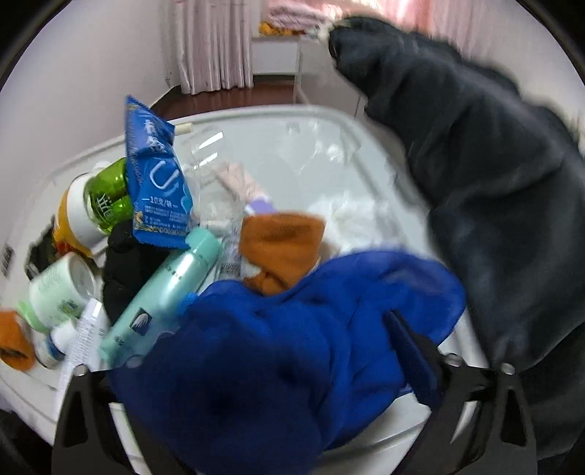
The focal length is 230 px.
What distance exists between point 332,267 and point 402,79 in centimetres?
28.6

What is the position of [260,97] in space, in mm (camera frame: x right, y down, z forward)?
(-243, -1099, 1288)

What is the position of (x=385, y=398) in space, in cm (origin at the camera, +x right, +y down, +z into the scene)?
(3.8, 6.1, 7.5)

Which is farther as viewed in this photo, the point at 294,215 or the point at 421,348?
the point at 294,215

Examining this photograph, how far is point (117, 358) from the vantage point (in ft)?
0.314

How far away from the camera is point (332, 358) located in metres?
0.079

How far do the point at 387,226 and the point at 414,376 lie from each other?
0.147 metres

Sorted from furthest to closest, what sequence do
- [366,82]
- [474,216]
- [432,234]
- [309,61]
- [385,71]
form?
[309,61] > [366,82] > [385,71] > [432,234] > [474,216]

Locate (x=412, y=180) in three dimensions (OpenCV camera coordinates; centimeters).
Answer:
(14.7, -9.2, 24.4)

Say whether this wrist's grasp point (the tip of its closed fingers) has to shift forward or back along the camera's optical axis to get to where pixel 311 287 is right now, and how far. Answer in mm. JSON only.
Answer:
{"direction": "back", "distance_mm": 25}

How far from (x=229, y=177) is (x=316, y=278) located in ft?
0.523

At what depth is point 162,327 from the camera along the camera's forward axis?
0.371ft

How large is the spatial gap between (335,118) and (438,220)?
230 millimetres

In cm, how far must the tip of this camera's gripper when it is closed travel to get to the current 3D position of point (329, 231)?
8.1

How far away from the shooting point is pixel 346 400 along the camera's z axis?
0.071 meters

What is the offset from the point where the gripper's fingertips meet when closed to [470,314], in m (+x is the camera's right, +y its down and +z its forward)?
(0.140, 0.012, 0.007)

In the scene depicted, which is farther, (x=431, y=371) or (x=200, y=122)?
(x=200, y=122)

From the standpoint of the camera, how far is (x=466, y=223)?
146mm

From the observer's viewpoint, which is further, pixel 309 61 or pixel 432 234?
pixel 309 61

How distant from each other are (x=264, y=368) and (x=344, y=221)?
0.488 feet

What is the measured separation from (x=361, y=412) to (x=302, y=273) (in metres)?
0.075

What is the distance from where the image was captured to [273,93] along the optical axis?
52.63 inches

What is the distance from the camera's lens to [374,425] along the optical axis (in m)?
0.102

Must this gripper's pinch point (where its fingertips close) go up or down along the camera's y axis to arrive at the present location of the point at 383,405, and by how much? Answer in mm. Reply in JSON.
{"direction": "down", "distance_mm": 28}

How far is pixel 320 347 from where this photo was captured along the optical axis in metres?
0.078

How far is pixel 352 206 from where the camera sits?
202 mm

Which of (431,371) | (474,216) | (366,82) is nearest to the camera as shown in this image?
(431,371)
